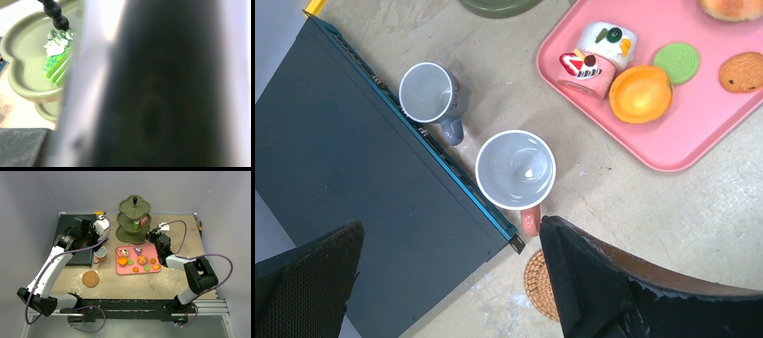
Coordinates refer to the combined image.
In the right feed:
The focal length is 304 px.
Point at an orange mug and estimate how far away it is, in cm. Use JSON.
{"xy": [517, 169], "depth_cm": 35.1}
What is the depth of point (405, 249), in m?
0.42
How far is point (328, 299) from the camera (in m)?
0.11
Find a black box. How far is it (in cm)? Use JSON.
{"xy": [345, 182], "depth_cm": 45.0}
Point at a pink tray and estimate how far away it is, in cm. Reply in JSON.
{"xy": [691, 119], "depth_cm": 33.4}
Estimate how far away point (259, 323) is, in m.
0.07
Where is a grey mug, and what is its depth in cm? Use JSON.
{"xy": [429, 91], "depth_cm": 35.6}
